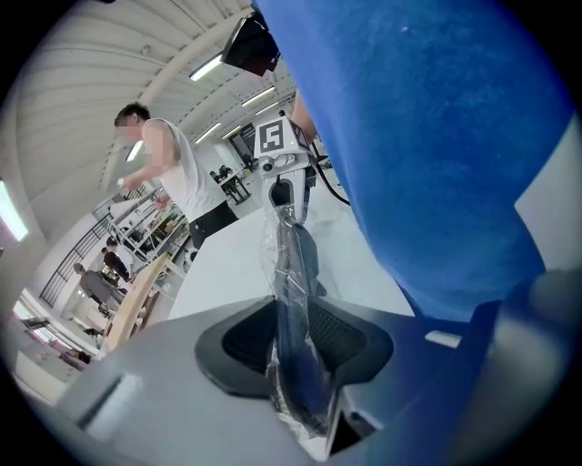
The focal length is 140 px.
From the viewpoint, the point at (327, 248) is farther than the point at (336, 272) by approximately 4.5 cm.
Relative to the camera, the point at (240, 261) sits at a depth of 36.8 cm.
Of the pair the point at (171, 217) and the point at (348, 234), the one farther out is the point at (171, 217).
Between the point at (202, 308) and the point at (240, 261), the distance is 16.4 cm.
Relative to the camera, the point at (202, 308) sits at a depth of 29.5 cm.
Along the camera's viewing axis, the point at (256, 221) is 50.3 cm out.
